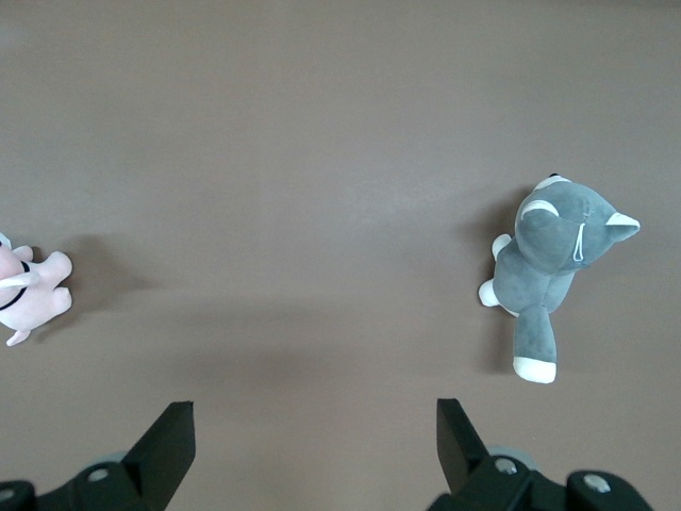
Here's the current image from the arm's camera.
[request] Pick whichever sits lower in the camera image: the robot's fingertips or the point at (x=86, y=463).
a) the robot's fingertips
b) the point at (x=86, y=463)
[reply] b) the point at (x=86, y=463)
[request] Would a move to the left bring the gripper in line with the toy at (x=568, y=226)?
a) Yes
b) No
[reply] b) No
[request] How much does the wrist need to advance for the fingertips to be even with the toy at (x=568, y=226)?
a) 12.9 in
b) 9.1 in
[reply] a) 12.9 in
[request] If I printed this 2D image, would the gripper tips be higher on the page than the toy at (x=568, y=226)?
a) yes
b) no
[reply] b) no
